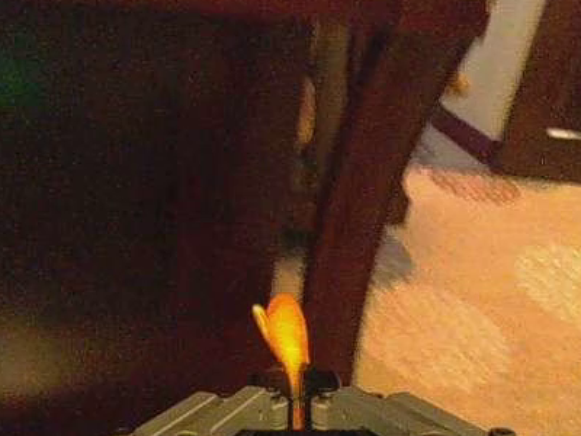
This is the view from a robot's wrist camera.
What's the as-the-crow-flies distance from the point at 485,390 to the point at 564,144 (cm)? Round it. 134
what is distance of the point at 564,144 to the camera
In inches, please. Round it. 88
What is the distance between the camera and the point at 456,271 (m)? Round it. 1.68
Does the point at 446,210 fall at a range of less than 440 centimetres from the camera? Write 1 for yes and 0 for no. 1
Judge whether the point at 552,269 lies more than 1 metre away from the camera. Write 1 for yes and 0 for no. 1
